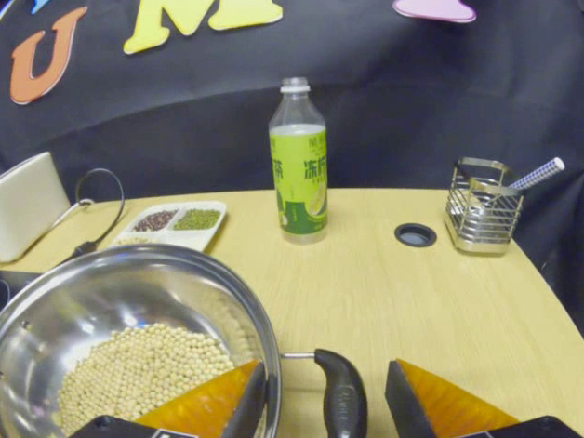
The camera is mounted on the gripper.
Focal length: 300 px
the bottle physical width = 60 mm
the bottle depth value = 302 mm
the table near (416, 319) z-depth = 261 mm
